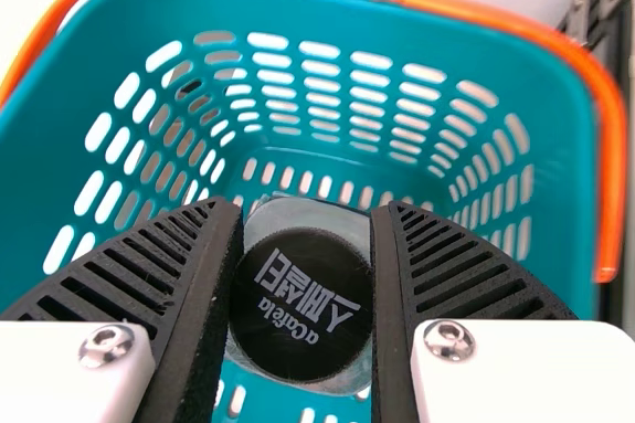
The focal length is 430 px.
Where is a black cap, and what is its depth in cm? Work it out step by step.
Location: (303, 284)
Endpoints: (301, 228), (301, 381)
Span in pixels = 381 - 228 = 153 px
True span: about 3.7 cm
Depth = focal length * true span / span in pixels = 430 * 3.7 / 153 = 10.4 cm
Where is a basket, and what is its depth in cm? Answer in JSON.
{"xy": [241, 82], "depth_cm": 31.7}
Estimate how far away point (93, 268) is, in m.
0.089
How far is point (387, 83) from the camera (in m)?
0.285
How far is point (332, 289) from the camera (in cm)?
10.8
